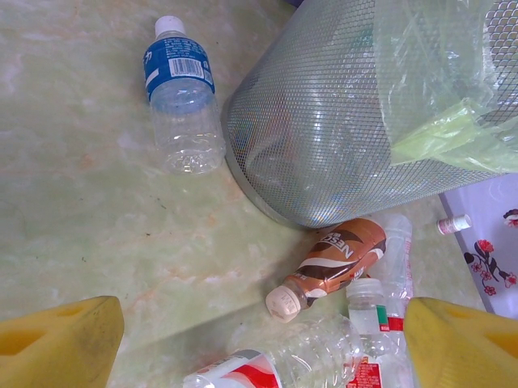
- depth at the red label at pixel (x=396, y=325): 364mm
- depth at the blue label at pixel (x=171, y=58): 283mm
- depth at the brown bottle: 330mm
